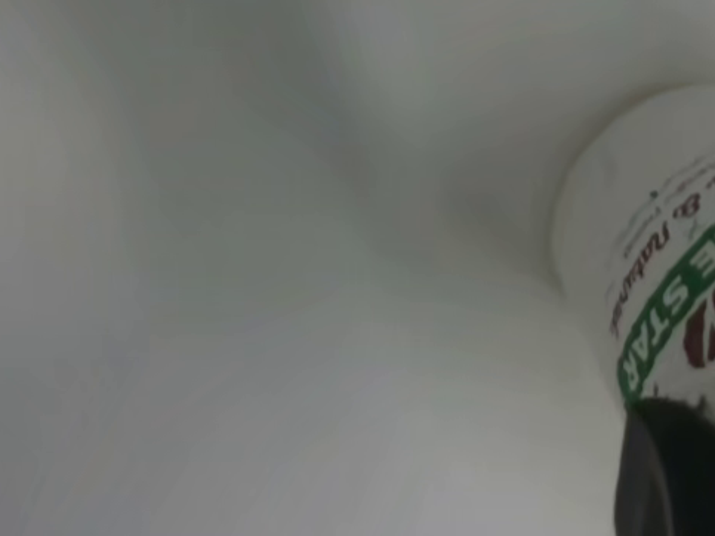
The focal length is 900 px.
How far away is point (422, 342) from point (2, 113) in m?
0.11

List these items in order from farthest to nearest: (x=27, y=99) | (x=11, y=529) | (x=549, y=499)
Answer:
1. (x=549, y=499)
2. (x=11, y=529)
3. (x=27, y=99)

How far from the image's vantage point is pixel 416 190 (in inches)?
8.20

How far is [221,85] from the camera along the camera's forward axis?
0.20m

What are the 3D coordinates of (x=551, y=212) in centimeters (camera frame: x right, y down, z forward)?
(4.6, -1.3, 21.4)

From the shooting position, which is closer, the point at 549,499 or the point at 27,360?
the point at 27,360

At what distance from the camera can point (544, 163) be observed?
21.1 centimetres

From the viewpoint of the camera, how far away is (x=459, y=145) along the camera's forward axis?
20.7 centimetres

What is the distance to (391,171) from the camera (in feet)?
0.68

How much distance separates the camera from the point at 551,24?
20.3 cm

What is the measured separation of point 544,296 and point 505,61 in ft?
0.19

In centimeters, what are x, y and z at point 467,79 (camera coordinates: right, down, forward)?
(2.5, -4.2, 20.4)

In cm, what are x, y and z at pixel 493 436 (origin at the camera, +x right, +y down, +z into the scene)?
(3.4, 4.2, 22.7)

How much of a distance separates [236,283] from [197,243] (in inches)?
0.50

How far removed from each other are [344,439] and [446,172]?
69 mm

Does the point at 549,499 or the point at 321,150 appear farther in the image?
the point at 549,499

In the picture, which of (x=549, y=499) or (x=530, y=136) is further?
(x=549, y=499)

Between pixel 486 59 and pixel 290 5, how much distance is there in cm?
4.5

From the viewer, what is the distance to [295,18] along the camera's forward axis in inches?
7.66

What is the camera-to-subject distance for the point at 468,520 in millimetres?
232

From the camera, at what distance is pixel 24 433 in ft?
0.68

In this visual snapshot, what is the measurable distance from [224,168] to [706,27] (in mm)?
114

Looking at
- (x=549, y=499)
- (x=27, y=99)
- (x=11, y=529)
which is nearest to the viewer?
(x=27, y=99)
